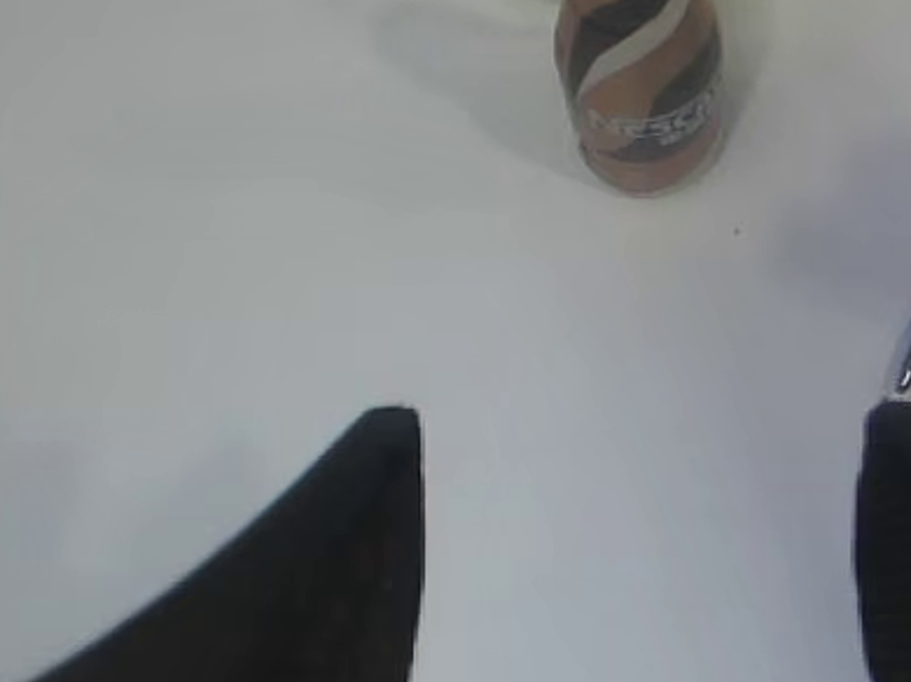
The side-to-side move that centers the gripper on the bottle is 3 millimeters to the right.
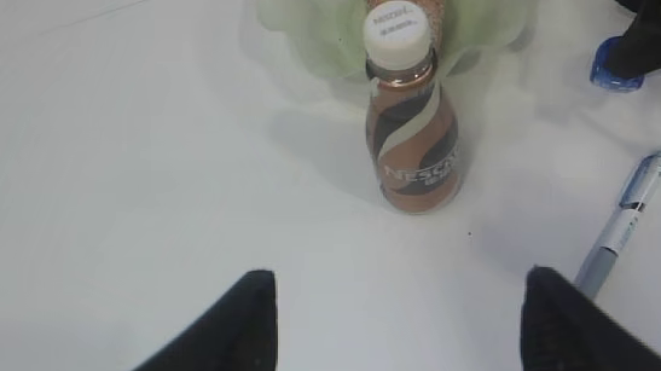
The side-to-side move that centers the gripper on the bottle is 10 millimeters to the right.
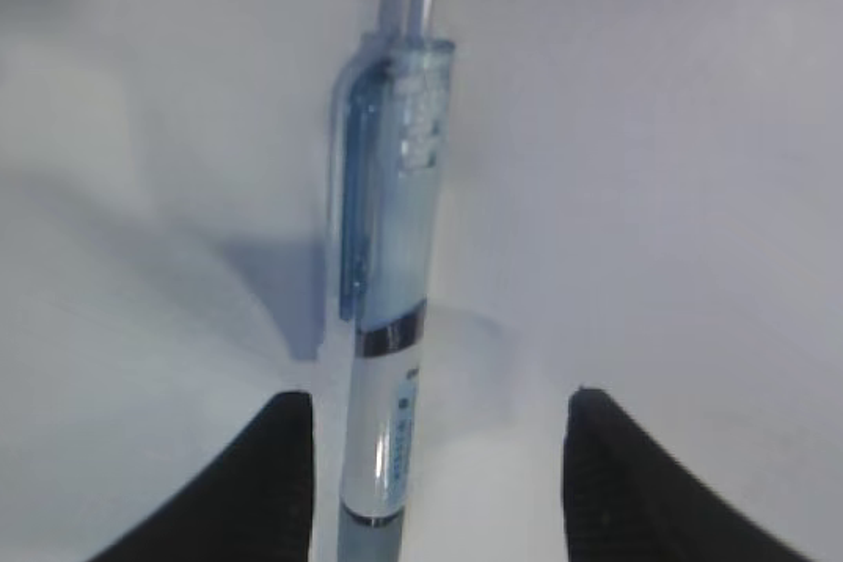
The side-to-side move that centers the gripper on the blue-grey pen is 7 millimeters to the left.
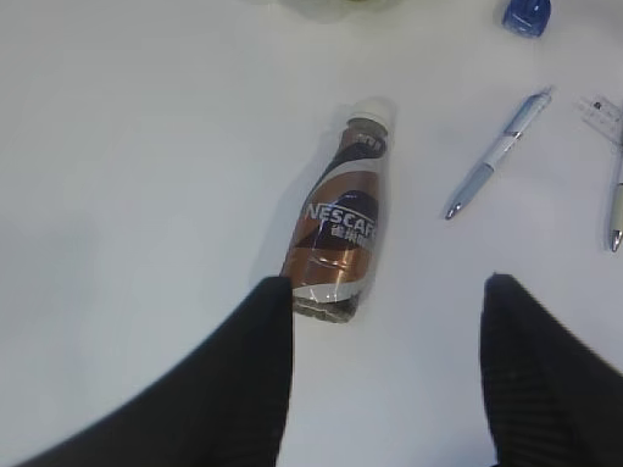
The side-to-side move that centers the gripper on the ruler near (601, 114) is 183 millimeters to the right.
